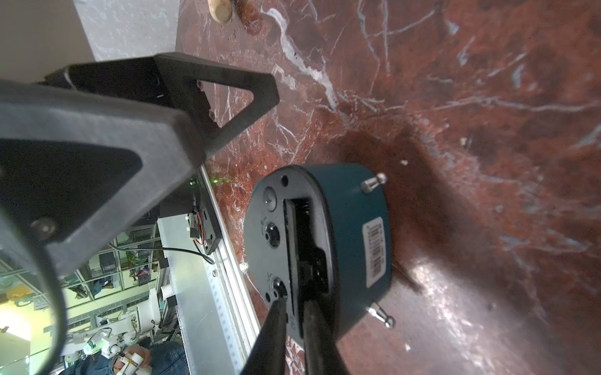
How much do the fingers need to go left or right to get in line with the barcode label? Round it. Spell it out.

Right by four centimetres.

